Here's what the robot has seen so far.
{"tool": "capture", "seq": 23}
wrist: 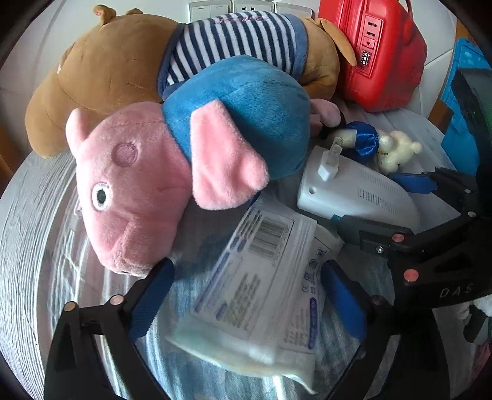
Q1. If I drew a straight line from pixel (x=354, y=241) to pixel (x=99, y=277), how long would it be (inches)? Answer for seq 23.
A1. 8.3

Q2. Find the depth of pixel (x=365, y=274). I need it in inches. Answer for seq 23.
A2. 5.2

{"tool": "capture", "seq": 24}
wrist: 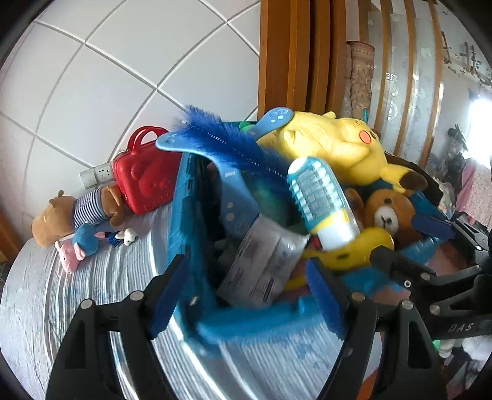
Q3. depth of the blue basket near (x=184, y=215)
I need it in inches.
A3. 7.1

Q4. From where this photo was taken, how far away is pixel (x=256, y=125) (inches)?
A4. 12.4

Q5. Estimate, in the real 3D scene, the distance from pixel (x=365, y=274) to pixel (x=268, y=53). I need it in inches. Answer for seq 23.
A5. 9.5

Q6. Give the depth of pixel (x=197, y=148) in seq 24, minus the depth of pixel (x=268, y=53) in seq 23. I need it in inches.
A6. 5.8

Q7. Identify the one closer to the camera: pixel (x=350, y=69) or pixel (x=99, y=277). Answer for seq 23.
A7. pixel (x=99, y=277)

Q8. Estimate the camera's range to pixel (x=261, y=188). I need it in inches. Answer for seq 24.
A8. 10.4

